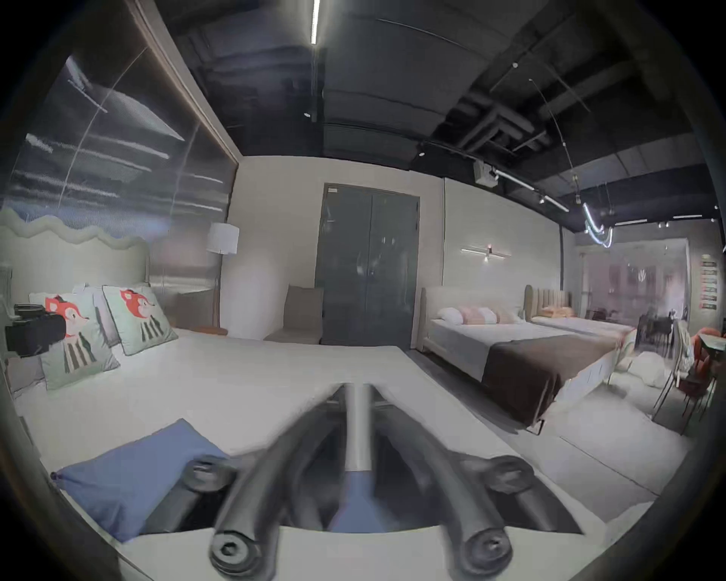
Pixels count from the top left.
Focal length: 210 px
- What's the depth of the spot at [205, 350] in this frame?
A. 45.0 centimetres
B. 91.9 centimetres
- B. 91.9 centimetres
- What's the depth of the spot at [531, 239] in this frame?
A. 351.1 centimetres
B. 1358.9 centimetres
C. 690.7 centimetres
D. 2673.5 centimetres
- A. 351.1 centimetres
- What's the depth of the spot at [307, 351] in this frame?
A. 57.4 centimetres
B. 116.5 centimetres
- B. 116.5 centimetres
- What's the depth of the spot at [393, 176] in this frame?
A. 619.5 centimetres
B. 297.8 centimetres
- B. 297.8 centimetres
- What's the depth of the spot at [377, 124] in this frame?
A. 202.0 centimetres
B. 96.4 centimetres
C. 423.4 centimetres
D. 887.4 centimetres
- A. 202.0 centimetres
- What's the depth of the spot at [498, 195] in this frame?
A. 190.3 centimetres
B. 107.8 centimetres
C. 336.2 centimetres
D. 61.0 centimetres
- C. 336.2 centimetres
